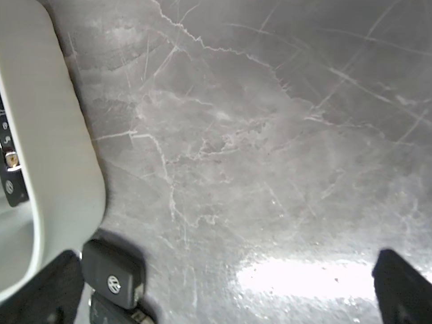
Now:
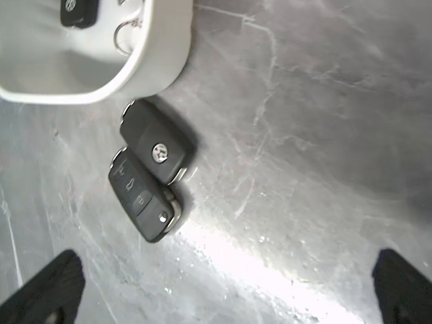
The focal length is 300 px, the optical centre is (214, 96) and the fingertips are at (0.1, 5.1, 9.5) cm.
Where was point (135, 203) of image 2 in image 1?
out of view
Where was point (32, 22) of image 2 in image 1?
out of view
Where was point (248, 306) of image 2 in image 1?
out of view
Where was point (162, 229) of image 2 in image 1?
out of view
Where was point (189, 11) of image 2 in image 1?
[89, 148]
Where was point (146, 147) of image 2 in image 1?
[103, 284]
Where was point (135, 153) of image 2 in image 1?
[99, 293]
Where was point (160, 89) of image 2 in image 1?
[96, 224]
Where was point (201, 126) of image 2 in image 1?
[140, 239]
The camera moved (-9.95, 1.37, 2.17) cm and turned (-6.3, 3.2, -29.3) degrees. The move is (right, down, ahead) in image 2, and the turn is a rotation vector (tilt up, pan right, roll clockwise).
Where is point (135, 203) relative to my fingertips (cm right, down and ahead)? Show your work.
In image 1: out of view, so can't triangulate
Estimated depth ≈ 21.5 cm
Right of the camera ≈ -5.7 cm
Down from the camera ≈ 7.1 cm
Offset = (right, down, depth) − fingertips = (-5.7, 7.1, 21.5) − (0.1, 5.1, 9.5) = (-5.8, 2.0, 12.0) cm
Between the fingers? no
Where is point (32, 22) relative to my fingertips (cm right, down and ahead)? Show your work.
In image 1: out of view, so can't triangulate
Estimated depth ≈ 26.2 cm
Right of the camera ≈ -16.0 cm
Down from the camera ≈ -6.1 cm
Offset = (right, down, depth) − fingertips = (-16.0, -6.1, 26.2) − (0.1, 5.1, 9.5) = (-16.1, -11.2, 16.7) cm
Between the fingers? no
